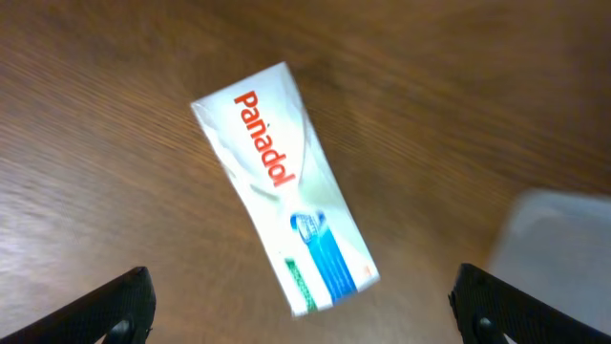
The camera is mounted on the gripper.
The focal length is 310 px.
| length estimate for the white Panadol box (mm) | 120 |
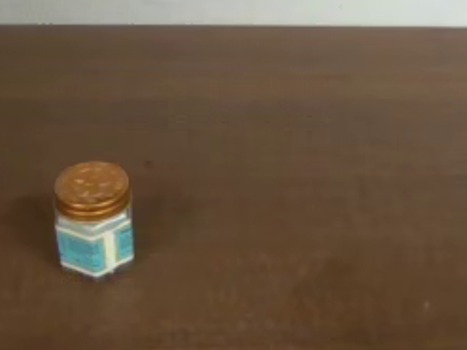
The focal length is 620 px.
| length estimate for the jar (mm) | 60 |
